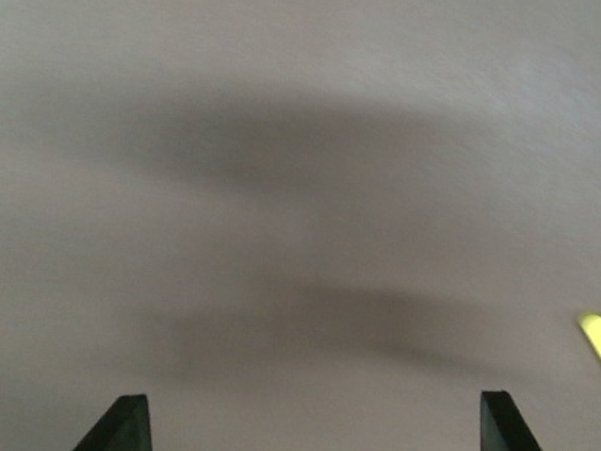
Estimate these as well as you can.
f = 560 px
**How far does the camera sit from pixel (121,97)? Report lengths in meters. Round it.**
0.23 m.

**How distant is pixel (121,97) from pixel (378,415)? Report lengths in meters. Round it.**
0.17 m.

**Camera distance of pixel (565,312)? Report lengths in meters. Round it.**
0.21 m.

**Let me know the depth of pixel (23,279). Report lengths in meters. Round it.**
0.25 m.

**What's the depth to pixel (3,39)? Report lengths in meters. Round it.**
0.23 m.

